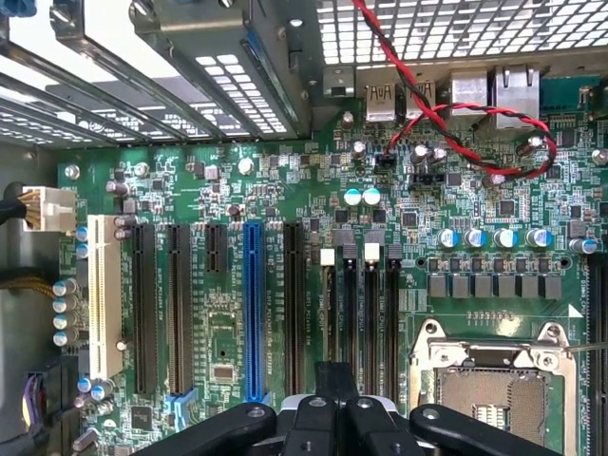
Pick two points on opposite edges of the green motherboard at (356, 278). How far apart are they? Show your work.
Actual span ~ 23.7 cm
Edges: (122, 279), (588, 278)
Span in the image = sqrt((588 - 122)**2 + (279 - 278)**2) = 466 px
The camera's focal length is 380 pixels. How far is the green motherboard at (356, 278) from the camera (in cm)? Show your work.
Distance from the camera = focal length * actual span / span in the image = 380 * 23.7 / 466 = 19.3 cm
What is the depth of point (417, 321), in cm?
18.6
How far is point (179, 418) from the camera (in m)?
0.188
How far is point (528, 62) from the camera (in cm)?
14.8
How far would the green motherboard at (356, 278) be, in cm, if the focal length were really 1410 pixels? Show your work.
Distance from the camera = focal length * actual span / span in the image = 1410 * 23.7 / 466 = 71.7 cm
